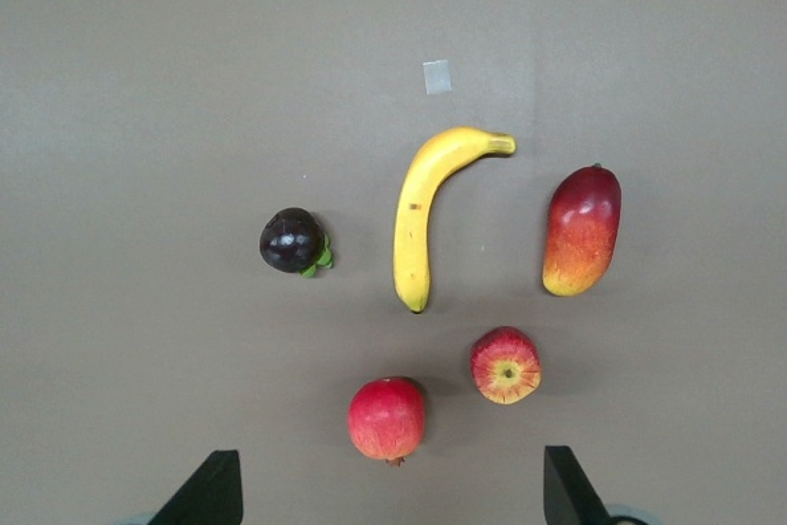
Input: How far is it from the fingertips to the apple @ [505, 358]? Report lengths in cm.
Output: 31.6 centimeters.
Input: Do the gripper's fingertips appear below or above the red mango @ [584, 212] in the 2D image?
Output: Below.
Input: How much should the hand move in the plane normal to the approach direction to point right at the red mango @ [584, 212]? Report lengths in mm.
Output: Right by 144 millimeters and up by 83 millimeters.
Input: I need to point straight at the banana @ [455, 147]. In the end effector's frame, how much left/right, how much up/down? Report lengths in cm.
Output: Right by 3.4 centimeters and up by 14.2 centimeters.
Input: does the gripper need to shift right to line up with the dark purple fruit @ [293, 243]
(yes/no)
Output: No.
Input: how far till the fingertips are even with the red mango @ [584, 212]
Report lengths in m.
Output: 0.285 meters.
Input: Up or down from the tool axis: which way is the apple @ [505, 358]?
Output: Down.
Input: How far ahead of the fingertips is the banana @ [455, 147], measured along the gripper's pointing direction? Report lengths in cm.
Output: 31.5 centimeters.
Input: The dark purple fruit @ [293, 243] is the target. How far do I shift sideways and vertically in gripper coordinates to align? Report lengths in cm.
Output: Left by 11.4 centimeters and up by 5.6 centimeters.
